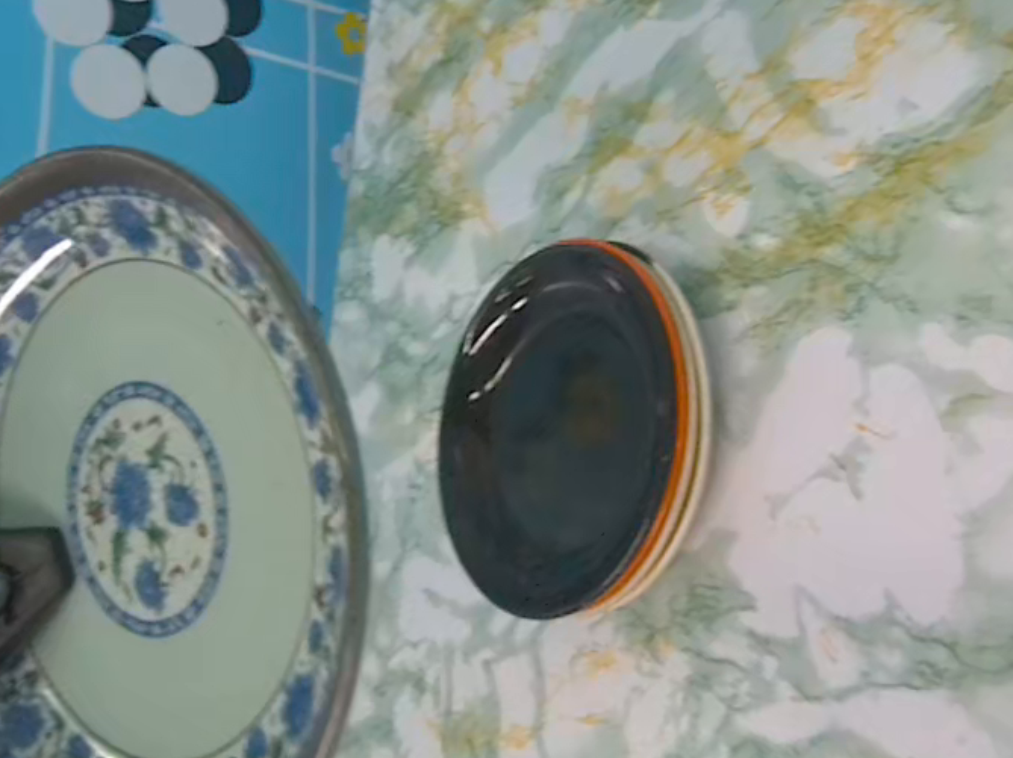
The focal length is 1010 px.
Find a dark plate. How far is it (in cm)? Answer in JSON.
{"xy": [561, 392], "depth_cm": 44.4}
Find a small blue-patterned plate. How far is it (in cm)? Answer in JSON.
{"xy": [117, 380], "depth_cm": 23.5}
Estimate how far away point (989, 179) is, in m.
0.327
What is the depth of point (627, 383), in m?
0.416
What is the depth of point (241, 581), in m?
0.215
